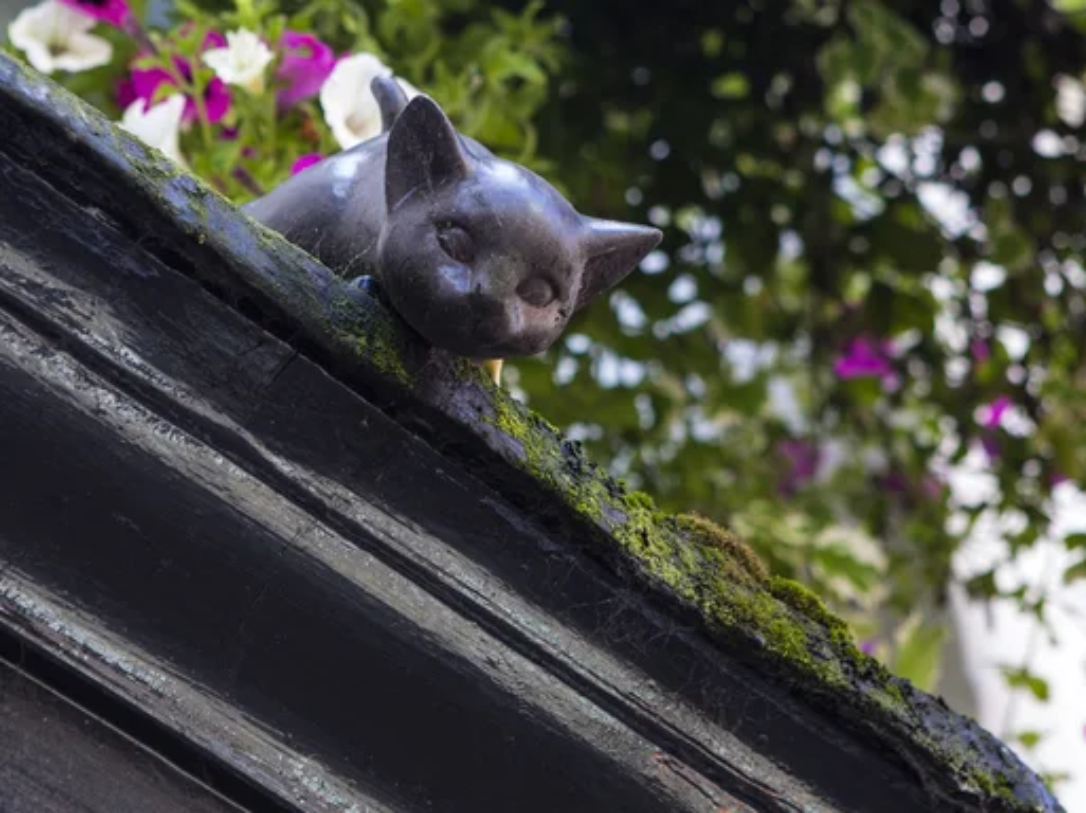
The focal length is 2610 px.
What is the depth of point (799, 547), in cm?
194.2
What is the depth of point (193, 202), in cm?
94.9
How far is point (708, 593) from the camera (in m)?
1.006
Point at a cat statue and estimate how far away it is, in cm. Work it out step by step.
Location: (451, 233)
Opposite edges: (291, 178), (604, 288)
Span in pixels = √((604 − 291)² + (288 − 178)²) = 332 px
Physical span ≈ 12.7 cm
Depth = focal length × physical span / span in pixels = 2610 × 12.7 / 332 = 99.8 cm
